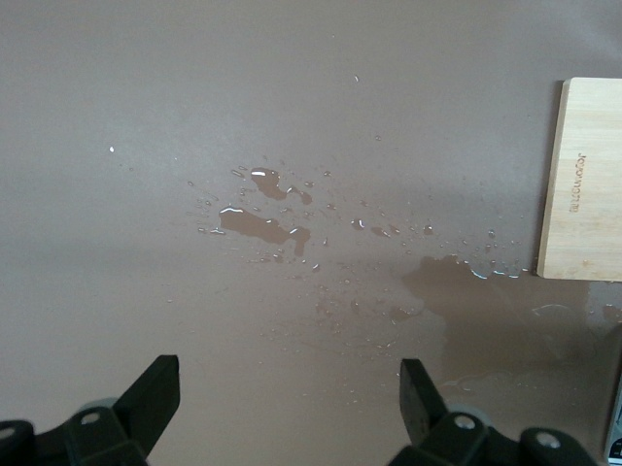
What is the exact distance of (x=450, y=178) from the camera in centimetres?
46.5

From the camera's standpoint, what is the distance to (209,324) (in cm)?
50.3

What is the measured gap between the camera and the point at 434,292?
49.0 centimetres

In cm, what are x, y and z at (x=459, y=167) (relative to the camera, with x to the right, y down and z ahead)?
(17.9, -8.6, 46.2)

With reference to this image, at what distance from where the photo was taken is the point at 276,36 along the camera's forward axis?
1.448ft

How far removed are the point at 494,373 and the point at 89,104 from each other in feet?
2.06

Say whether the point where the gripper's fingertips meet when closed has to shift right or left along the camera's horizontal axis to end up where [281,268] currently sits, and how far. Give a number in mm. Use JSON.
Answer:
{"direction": "left", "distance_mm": 32}

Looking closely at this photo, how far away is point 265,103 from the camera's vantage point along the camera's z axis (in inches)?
17.88

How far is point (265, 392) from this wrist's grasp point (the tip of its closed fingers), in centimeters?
38.9

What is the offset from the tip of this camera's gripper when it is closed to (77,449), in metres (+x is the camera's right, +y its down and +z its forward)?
(-0.047, -0.010, -0.073)

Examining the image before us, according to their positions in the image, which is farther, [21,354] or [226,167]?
[21,354]

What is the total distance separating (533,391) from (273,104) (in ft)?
1.68

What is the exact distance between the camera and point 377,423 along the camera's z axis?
1.715 ft

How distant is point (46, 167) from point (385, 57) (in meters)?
0.44

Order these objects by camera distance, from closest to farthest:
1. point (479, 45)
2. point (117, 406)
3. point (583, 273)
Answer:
point (117, 406), point (479, 45), point (583, 273)

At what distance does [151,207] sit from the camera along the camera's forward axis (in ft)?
1.57

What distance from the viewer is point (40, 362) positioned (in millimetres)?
516

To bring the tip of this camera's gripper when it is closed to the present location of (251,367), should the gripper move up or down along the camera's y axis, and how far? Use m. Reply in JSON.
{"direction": "down", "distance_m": 0.115}

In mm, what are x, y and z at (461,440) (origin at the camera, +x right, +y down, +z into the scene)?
(38, 53, 97)

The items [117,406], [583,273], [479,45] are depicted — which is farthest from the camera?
[583,273]

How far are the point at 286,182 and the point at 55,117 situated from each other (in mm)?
295

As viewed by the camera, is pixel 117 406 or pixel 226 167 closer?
pixel 117 406

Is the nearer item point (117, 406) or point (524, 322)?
point (117, 406)

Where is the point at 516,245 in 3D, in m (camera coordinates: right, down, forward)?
(0.258, 0.010, 0.478)

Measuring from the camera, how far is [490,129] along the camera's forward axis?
45.4cm

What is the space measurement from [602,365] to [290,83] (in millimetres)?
550

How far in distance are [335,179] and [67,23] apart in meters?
0.37
